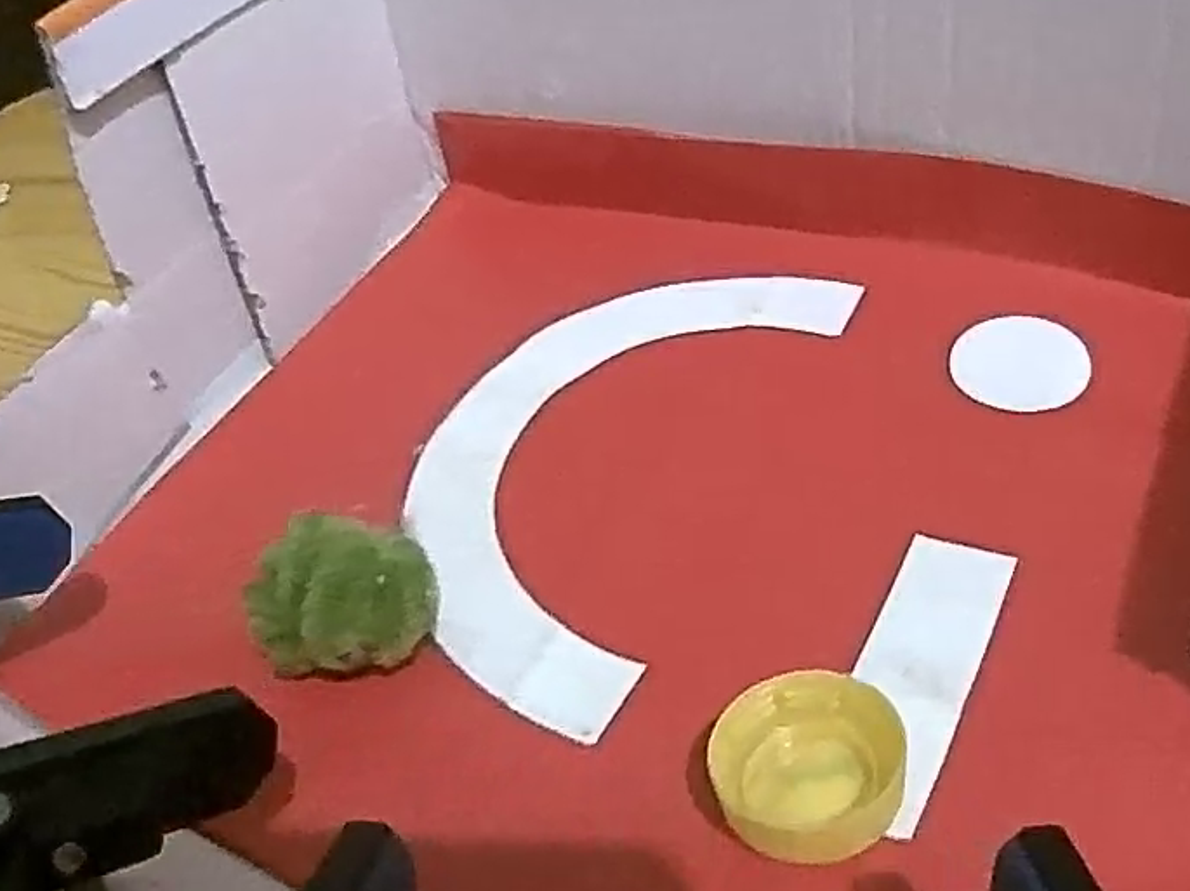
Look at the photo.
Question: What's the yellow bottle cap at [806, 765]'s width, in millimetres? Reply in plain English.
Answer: The yellow bottle cap at [806, 765] is roughly 31 mm across.

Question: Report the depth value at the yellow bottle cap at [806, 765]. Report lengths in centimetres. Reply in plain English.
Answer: The distance from the camera to the yellow bottle cap at [806, 765] is 16.4 cm.

